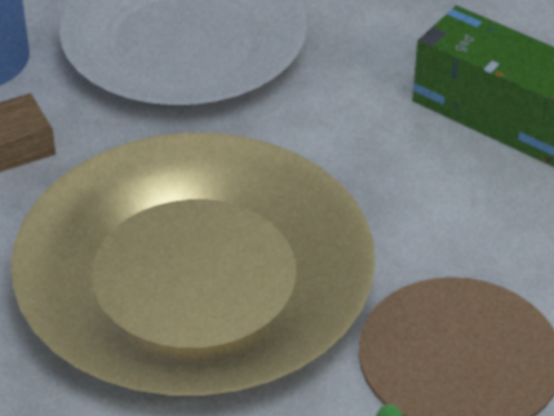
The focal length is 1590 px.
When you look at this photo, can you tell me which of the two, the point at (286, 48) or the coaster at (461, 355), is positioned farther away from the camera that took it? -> the point at (286, 48)
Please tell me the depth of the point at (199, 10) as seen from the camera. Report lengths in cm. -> 100.3 cm
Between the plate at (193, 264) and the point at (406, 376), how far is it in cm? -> 13.3 cm
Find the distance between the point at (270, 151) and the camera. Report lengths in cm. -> 89.1 cm
